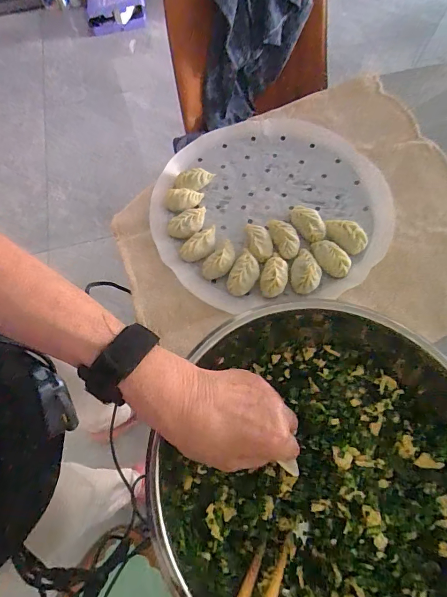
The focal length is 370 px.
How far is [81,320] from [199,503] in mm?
181

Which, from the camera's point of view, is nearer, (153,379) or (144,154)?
(153,379)

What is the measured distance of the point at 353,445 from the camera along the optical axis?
0.329 m

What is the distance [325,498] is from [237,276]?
219 millimetres

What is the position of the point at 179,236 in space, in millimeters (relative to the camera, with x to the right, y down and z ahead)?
(-53, -75, 439)

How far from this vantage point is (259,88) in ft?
2.994

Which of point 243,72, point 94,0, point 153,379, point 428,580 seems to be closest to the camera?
point 153,379

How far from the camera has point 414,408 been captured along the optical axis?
33.8 cm

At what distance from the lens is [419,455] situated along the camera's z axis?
314 millimetres

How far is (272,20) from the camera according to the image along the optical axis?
776 millimetres

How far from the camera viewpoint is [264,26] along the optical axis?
2.569 feet

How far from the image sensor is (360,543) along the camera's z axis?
0.299 m

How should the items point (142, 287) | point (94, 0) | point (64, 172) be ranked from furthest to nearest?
point (94, 0)
point (64, 172)
point (142, 287)

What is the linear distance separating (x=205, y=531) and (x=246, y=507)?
3.7 cm

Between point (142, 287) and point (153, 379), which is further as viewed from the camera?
point (142, 287)

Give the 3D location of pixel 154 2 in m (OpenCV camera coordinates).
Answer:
(-0.374, -1.606, 1.906)

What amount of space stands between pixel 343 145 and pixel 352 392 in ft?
1.086

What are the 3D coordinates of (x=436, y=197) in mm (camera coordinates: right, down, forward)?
(260, -123, 455)

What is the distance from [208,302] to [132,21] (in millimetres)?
2026

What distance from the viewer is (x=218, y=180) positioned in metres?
0.480

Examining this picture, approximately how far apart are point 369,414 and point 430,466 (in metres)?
0.056

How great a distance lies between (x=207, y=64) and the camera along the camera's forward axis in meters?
0.865
